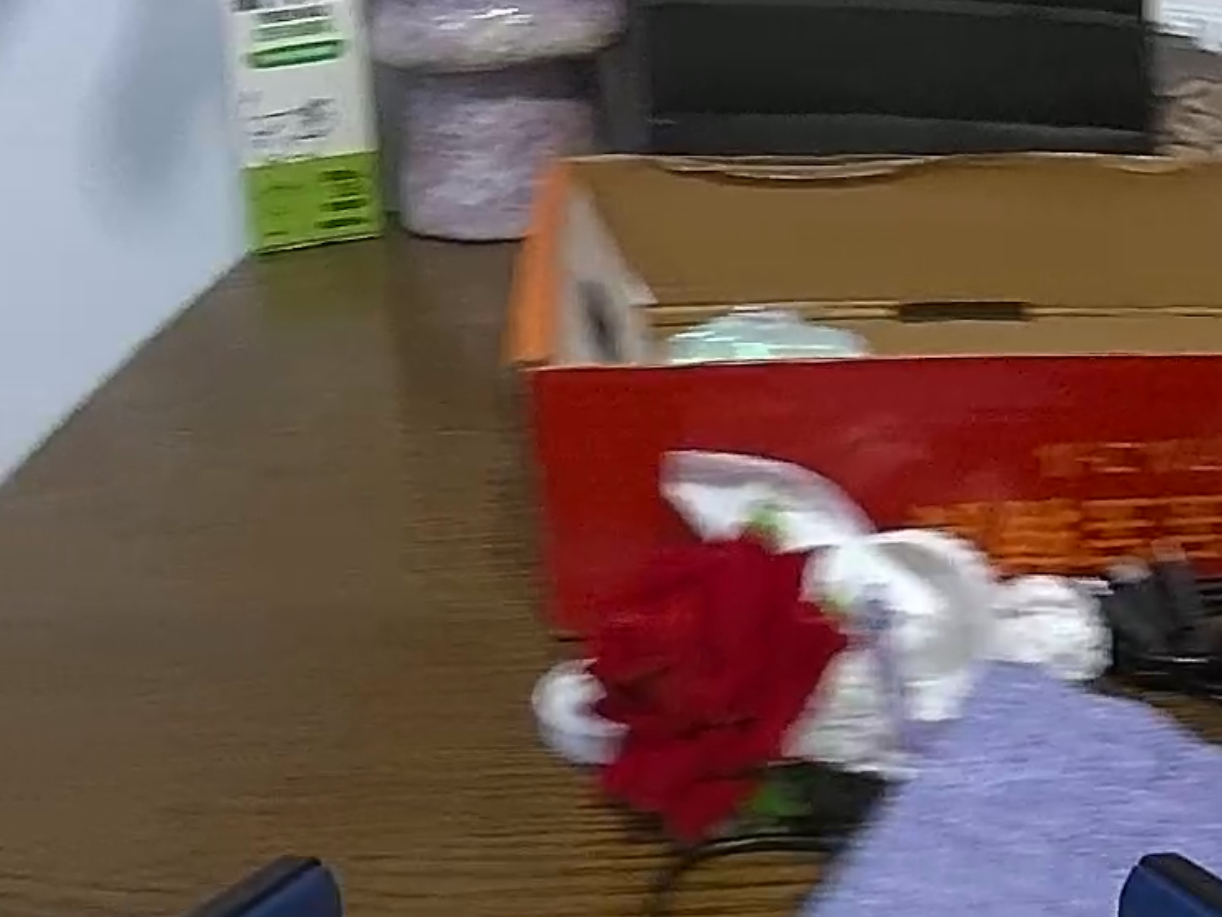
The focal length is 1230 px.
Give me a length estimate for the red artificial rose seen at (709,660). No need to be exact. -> My estimate is 6 centimetres.
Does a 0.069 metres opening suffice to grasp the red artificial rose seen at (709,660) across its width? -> Yep.
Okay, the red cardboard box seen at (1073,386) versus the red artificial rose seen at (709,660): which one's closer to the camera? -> It's the red artificial rose.
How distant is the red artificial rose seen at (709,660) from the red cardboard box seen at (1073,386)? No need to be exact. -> Somewhere around 11 centimetres.
